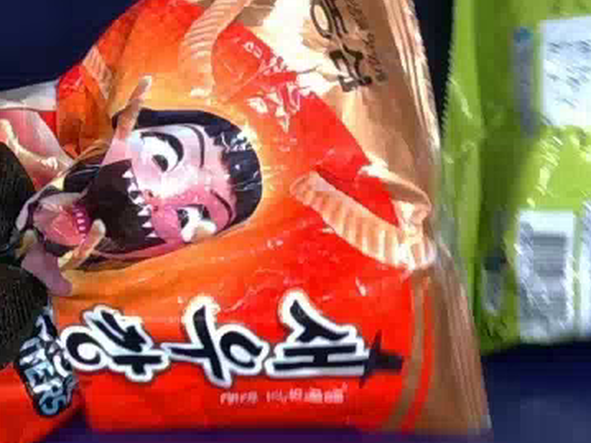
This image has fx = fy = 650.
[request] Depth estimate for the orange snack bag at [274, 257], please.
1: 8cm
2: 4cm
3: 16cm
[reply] 3
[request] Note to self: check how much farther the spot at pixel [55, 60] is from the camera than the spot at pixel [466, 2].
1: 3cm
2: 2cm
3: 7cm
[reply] 1
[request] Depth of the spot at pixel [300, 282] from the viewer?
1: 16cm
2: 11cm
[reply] 1
